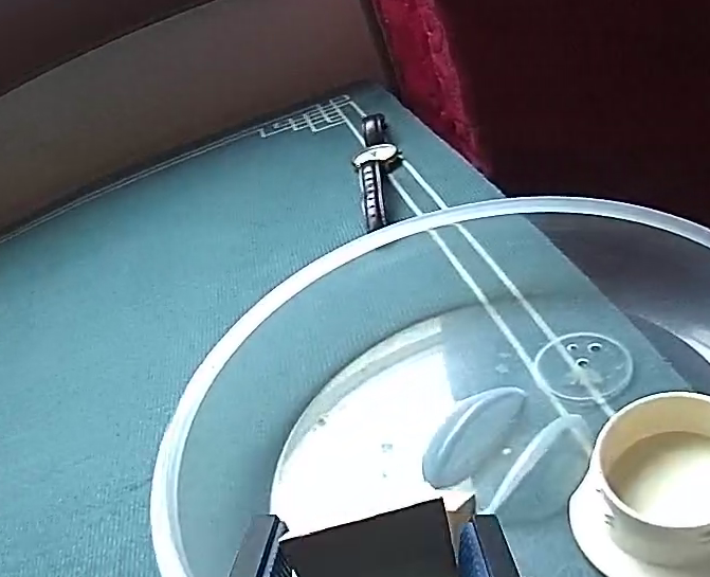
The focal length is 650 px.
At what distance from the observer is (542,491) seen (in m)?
0.19

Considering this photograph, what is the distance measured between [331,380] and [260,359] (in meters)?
0.03

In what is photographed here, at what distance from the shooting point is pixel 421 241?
287 millimetres

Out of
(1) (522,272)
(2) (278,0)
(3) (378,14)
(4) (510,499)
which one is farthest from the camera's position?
(2) (278,0)

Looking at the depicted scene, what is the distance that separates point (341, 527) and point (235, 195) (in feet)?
1.24

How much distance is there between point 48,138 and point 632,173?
1.721 ft

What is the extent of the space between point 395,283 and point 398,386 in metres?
0.06

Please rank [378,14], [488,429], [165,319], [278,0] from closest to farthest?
[488,429]
[165,319]
[378,14]
[278,0]

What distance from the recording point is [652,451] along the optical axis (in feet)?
0.59

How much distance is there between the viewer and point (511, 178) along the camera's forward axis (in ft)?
1.37

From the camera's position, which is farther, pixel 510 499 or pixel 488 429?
pixel 488 429

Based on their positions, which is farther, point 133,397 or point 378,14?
point 378,14

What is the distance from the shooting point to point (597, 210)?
0.853 ft

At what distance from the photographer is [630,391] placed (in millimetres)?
218

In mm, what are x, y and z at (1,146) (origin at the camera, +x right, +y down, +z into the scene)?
(-353, -150, 578)

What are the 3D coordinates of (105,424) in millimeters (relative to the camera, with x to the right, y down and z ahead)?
(-119, 62, 289)

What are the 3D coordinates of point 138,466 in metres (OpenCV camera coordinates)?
(-0.093, 0.073, 0.259)

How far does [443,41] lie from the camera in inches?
15.34

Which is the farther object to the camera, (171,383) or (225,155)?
(225,155)

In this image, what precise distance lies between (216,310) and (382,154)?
163mm

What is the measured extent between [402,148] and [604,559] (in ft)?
1.07

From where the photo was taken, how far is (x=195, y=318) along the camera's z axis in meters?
0.34

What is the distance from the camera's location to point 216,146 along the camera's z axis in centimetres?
56.5
